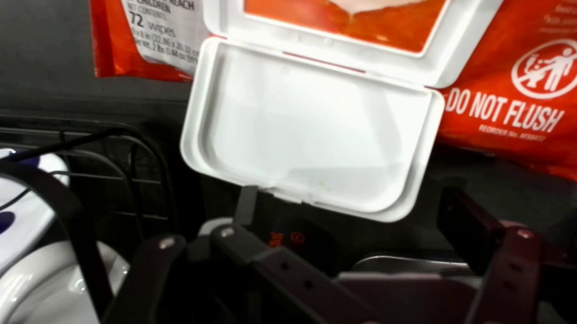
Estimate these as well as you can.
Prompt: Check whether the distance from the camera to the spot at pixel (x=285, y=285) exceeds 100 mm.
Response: no

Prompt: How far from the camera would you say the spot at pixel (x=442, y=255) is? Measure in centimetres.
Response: roughly 23.0 cm

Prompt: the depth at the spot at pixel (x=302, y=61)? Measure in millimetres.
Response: roughly 143 mm

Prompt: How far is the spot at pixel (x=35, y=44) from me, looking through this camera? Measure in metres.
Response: roughly 0.242 m

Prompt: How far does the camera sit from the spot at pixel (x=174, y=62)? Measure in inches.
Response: roughly 6.6 in

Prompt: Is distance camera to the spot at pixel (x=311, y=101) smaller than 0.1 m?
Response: no

